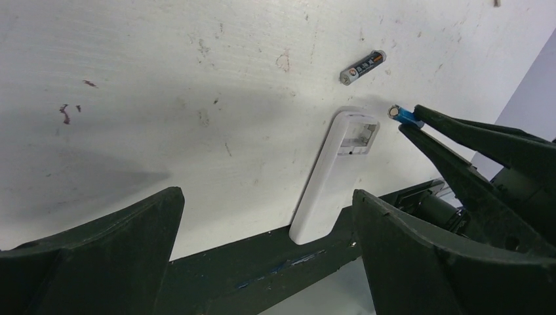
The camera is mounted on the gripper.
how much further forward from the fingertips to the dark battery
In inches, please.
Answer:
Around 4.4in to go.
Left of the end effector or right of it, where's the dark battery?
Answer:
Right, that's it.
